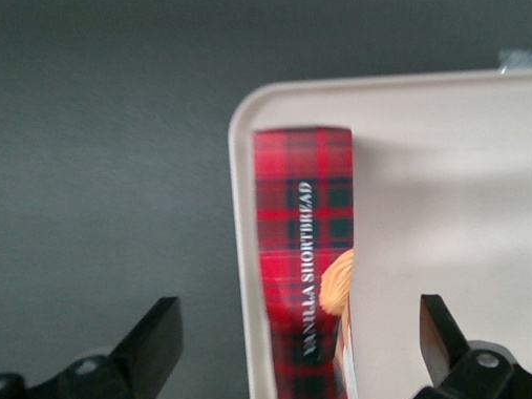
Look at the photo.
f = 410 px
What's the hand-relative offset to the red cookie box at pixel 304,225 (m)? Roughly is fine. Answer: 0.00 right; 0.03 up; 0.00 forward
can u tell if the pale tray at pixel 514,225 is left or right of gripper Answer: right
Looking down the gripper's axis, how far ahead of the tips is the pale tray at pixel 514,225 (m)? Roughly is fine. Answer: 0.11
